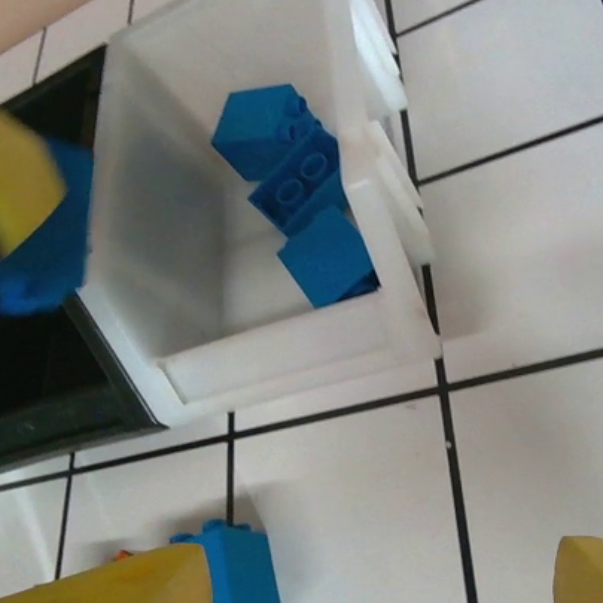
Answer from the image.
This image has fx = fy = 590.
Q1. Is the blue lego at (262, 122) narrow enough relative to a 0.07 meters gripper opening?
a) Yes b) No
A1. a) Yes

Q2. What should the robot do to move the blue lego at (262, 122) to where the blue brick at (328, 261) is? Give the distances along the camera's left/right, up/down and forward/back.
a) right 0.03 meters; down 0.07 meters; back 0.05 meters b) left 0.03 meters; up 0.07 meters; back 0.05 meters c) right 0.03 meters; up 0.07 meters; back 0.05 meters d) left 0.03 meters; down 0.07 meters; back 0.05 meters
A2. a) right 0.03 meters; down 0.07 meters; back 0.05 meters

